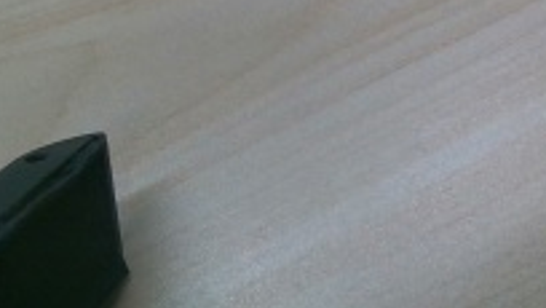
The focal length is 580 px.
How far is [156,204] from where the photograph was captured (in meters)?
0.112

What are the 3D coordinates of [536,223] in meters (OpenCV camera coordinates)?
(0.048, 0.013, 0.101)

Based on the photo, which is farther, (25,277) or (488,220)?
(488,220)

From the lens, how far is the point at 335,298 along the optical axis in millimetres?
102

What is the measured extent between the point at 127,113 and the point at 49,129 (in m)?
0.015

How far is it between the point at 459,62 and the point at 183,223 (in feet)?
0.207

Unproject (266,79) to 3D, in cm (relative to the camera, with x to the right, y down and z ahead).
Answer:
(-0.1, -1.6, 12.0)

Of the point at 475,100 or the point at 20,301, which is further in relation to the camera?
the point at 475,100

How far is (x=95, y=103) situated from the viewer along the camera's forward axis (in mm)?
120

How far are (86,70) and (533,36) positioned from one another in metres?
0.093

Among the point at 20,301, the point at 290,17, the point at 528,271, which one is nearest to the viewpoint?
the point at 20,301

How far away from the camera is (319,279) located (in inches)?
4.07

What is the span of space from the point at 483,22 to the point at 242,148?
0.188ft

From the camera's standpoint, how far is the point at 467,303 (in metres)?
0.098

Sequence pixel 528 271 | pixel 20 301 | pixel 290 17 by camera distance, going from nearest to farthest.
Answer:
1. pixel 20 301
2. pixel 528 271
3. pixel 290 17

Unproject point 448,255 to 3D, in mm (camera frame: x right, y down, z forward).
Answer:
(31, 18, 101)

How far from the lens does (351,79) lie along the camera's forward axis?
11.8cm

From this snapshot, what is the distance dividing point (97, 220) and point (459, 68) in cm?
7.5

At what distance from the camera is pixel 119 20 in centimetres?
12.7

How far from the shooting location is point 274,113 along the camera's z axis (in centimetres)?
11.7

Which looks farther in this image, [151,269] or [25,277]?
[151,269]

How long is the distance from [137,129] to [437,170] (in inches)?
2.32

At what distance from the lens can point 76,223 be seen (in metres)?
0.080
